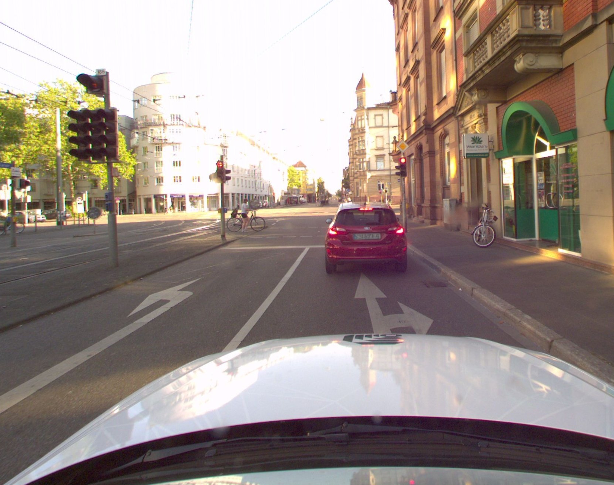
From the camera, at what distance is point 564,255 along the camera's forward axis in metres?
6.64

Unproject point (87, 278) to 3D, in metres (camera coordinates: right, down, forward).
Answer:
(-4.14, 0.62, 7.95)

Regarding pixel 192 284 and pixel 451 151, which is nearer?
pixel 192 284

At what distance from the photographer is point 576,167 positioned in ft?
19.7

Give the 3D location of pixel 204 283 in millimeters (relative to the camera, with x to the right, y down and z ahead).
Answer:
(-1807, 708, 7245)

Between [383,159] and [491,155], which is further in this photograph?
[383,159]

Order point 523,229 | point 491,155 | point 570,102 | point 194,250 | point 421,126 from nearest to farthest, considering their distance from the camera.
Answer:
point 570,102 → point 523,229 → point 491,155 → point 194,250 → point 421,126

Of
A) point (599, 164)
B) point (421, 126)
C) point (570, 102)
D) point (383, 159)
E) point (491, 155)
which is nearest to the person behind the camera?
point (599, 164)

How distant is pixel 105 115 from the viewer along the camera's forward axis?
8.30 metres

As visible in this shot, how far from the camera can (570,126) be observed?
20.1 feet

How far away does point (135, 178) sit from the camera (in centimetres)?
7203

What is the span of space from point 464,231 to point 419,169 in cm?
813

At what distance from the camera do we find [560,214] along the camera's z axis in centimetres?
690

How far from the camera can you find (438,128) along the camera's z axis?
15.2 meters

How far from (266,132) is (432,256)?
16.1 meters

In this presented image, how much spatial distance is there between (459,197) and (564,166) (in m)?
6.67

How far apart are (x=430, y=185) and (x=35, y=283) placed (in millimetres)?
14349

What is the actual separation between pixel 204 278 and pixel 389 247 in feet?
12.3

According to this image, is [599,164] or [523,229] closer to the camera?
[599,164]

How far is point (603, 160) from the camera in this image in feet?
17.4

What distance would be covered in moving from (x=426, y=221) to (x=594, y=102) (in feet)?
39.5

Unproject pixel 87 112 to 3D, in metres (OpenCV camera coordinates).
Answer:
(-4.53, -2.77, 8.22)

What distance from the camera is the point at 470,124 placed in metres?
11.2
